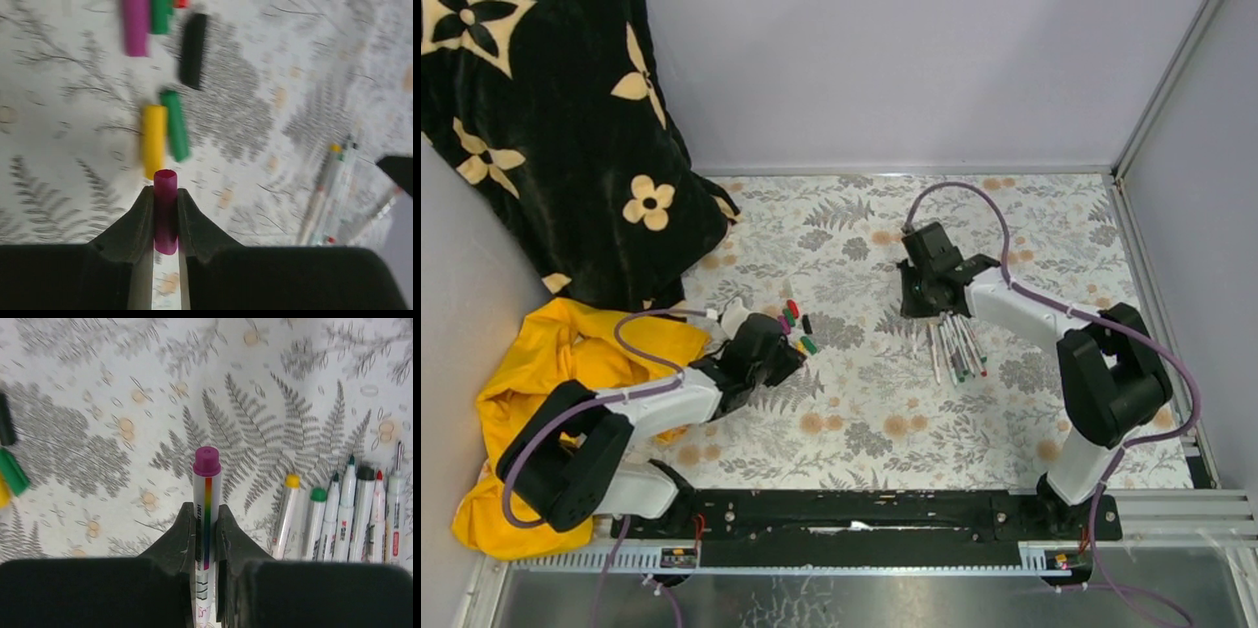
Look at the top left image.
Can you tell me the distance from the gripper's fingers to the magenta pen cap at (166,212)? A rough figure will do. Tell me briefly.

The distance from the fingertips to the magenta pen cap at (166,212) is 24 millimetres.

